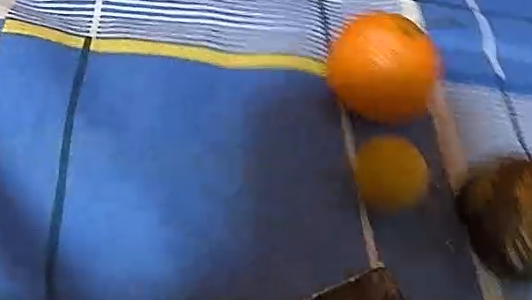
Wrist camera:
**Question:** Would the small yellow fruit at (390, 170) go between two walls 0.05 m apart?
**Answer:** Yes.

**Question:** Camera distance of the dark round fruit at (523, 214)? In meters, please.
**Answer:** 0.162

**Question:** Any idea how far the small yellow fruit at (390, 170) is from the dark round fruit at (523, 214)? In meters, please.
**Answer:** 0.044

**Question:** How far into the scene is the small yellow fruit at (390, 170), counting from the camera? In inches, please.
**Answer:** 6.5

